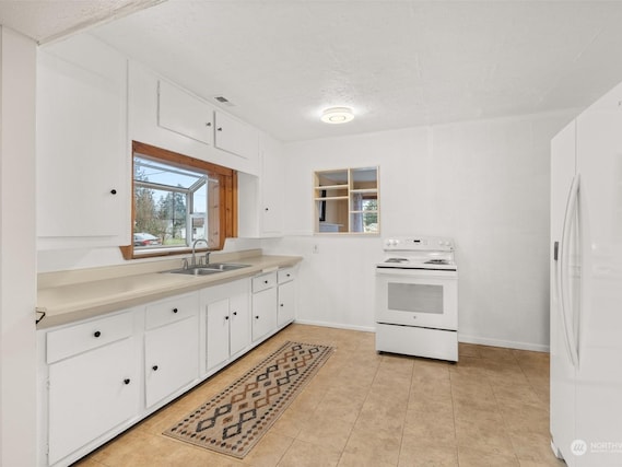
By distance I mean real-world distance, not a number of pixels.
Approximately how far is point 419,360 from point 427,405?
2.68 ft

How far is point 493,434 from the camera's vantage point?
2002mm

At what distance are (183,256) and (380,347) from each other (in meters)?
2.11

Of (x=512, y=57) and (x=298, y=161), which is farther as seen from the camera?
(x=298, y=161)

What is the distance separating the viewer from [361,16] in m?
1.77

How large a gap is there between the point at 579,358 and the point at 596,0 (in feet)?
5.68

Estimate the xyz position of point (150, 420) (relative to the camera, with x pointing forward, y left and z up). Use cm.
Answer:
(208, 104, -121)

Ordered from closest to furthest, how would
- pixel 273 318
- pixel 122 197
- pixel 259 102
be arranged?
1. pixel 122 197
2. pixel 259 102
3. pixel 273 318

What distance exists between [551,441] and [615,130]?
1.75 meters

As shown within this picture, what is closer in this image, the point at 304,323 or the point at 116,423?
the point at 116,423

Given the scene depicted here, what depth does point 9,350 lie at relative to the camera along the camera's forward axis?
1.03 m

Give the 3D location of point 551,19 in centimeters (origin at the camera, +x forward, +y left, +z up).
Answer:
(182, -130, 117)

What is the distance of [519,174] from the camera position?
133 inches

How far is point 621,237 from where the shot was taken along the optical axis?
1135mm

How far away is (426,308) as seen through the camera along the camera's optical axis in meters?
3.14

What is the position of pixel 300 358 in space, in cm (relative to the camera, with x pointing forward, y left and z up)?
(312, 11, -119)

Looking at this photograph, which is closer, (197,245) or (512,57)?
(512,57)

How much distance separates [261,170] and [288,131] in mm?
557

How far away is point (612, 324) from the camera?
1195 mm

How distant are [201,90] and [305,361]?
2533 mm

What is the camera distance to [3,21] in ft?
3.25

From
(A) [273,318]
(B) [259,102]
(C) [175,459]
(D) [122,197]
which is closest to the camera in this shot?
(C) [175,459]

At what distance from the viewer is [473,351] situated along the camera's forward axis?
3348mm
